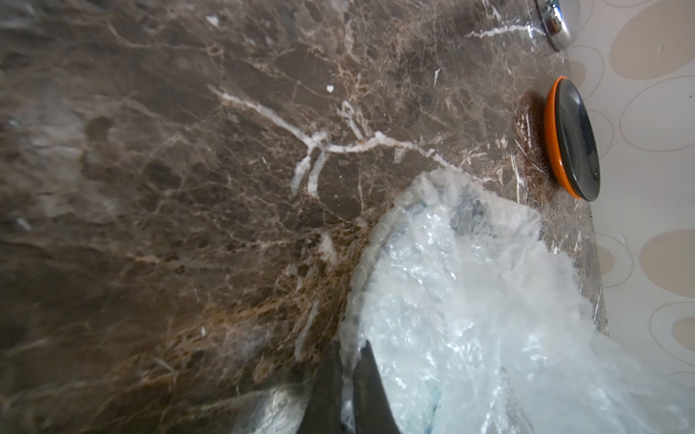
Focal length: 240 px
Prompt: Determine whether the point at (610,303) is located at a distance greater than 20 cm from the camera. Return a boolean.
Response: true

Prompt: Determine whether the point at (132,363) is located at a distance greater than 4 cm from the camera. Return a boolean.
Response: true

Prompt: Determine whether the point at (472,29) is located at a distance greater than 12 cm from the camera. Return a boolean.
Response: true

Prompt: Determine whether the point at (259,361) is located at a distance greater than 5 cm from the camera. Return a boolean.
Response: true

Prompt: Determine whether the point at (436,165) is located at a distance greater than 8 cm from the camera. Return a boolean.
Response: true

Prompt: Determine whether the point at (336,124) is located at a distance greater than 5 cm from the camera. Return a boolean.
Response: true

